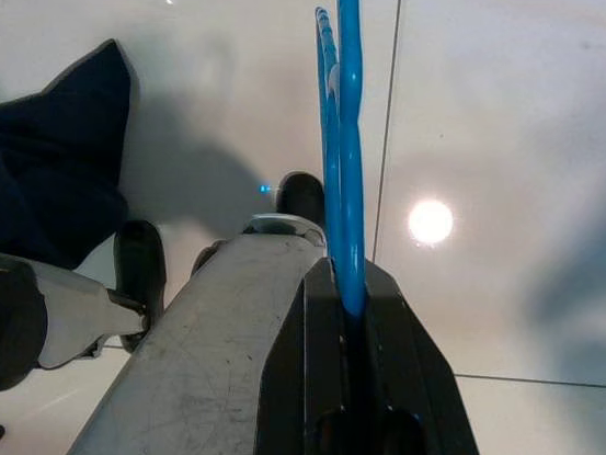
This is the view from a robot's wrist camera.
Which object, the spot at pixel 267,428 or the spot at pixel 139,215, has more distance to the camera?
spot at pixel 139,215
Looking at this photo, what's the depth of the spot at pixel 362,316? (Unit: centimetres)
8.2
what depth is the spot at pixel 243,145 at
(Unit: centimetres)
60.7
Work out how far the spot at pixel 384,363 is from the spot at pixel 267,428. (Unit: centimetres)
2.0
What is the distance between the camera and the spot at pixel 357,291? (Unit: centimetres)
8.2
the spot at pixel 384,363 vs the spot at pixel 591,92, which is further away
spot at pixel 591,92
